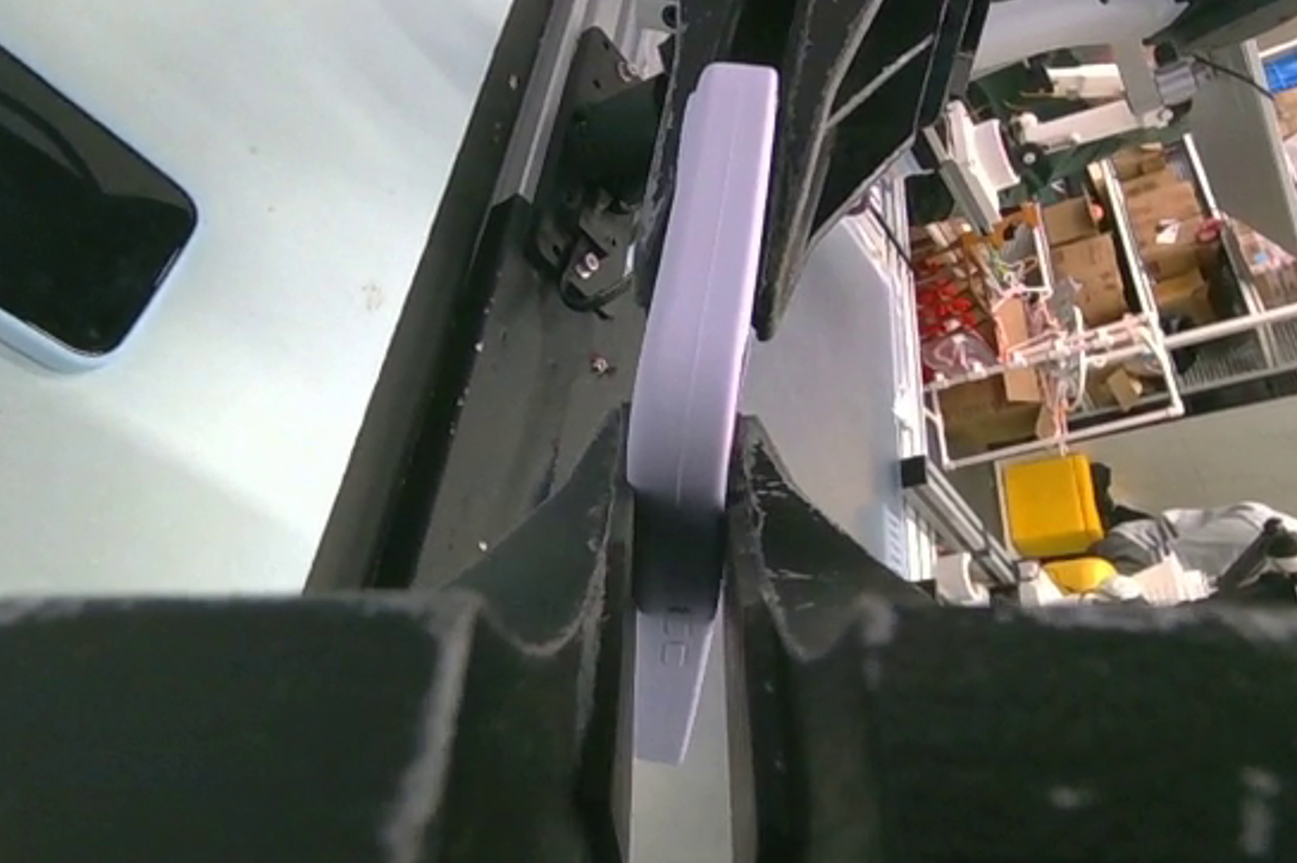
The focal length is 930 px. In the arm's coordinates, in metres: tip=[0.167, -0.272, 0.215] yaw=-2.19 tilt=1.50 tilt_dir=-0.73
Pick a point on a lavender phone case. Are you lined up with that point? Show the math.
Lavender phone case: pixel (721, 241)
Spot straight below the gripper: (48, 624)
Gap right in the picture ≈ -0.026 m, after correcting for the viewing angle (in raw pixels, the point is right of the landing spot)
Gap up in the picture ≈ 0.011 m
Picture right, in the arm's axes = (cos(yaw), sin(yaw)) = (cos(-2.19), sin(-2.19)) = (-0.580, -0.814)
Picture up, in the arm's axes = (-sin(yaw), cos(yaw)) = (0.814, -0.580)
Move = gap right × picture right + gap up × picture up = -0.026 × (-0.580, -0.814) + 0.011 × (0.814, -0.580) = (0.024, 0.015) m
New position = tip + move = (0.167, -0.272) + (0.024, 0.015) = (0.191, -0.257) m
Length of the move = √(0.024² + 0.015²) = 0.028 m
Lined up (within 0.02 m)? 0.028 ≥ 0.02, so no
